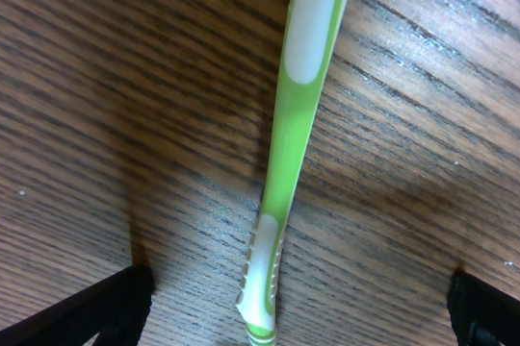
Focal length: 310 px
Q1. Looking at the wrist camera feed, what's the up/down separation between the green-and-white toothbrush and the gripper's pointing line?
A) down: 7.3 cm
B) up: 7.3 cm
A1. B) up: 7.3 cm

